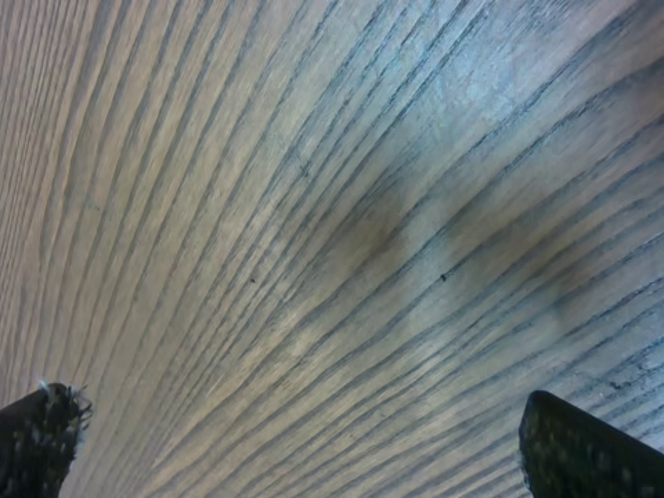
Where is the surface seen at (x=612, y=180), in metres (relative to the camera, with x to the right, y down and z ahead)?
(0.066, -0.016, 0.110)

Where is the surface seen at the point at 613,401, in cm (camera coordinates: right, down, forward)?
(7.7, 4.2, 12.7)

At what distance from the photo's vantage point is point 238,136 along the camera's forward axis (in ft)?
0.486

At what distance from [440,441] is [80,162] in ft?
0.588

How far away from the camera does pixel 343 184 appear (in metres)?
0.138

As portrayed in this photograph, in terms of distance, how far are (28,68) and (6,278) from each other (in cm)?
12.5

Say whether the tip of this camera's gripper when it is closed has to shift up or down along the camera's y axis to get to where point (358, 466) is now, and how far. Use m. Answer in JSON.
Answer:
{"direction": "down", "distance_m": 0.050}

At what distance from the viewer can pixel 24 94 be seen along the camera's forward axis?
0.612ft

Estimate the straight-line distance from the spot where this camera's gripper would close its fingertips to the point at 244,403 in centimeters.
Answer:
10.5

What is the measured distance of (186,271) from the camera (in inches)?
7.03

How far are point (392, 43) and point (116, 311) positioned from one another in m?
0.170

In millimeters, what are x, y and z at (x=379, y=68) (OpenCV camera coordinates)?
(13, -49, 123)

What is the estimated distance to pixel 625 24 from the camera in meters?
0.099

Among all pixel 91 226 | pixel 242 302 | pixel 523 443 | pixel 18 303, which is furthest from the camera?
pixel 18 303

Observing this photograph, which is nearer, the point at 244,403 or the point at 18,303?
the point at 244,403

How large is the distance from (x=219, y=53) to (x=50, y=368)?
0.215 metres

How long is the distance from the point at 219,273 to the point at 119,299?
0.065 metres

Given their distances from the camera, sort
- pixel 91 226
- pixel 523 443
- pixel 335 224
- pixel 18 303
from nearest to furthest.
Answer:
pixel 523 443, pixel 335 224, pixel 91 226, pixel 18 303

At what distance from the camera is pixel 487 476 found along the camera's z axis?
5.95 inches

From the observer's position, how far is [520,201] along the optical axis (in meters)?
0.119

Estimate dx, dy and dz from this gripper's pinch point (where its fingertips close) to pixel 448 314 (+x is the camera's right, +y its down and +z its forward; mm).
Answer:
(41, -15, 43)

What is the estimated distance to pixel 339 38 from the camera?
0.124 m

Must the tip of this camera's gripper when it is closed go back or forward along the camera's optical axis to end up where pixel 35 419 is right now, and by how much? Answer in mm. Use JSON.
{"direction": "back", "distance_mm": 19}

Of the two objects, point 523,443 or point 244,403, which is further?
point 244,403

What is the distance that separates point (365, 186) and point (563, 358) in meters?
0.074

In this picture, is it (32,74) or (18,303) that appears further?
(18,303)

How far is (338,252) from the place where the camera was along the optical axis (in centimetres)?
14.7
